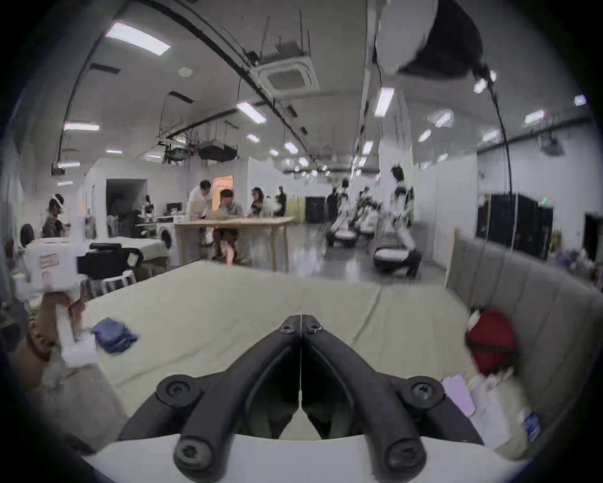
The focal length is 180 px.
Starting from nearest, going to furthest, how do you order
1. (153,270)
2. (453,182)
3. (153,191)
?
(153,270) < (453,182) < (153,191)

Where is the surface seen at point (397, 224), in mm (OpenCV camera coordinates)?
(1381, -249, 2327)

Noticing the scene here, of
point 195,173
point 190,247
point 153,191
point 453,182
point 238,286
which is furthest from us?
point 195,173

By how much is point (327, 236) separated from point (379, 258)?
1.692 meters

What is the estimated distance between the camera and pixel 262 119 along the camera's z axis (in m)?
4.144

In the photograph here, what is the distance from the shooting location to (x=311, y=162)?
7823 millimetres

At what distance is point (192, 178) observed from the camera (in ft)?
22.264

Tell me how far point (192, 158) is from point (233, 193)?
235.67 inches

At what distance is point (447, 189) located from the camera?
2.175 metres

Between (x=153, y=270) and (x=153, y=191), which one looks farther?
(x=153, y=191)

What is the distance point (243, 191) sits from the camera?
6.992 metres

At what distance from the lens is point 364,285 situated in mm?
1056

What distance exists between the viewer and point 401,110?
439.1 centimetres

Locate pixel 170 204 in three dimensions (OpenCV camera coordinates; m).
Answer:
(-5.404, -1.522, 5.924)

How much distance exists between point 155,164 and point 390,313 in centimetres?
839.4

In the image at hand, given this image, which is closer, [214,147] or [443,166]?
[443,166]

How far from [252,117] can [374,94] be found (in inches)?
163.83

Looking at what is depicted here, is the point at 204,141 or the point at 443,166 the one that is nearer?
the point at 443,166

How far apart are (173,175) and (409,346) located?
8617 millimetres

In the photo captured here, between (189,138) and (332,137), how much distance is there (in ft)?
20.949

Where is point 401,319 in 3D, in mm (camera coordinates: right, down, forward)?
(444, 344, 661)

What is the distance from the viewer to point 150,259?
5.458 ft

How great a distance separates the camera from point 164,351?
41.6 centimetres
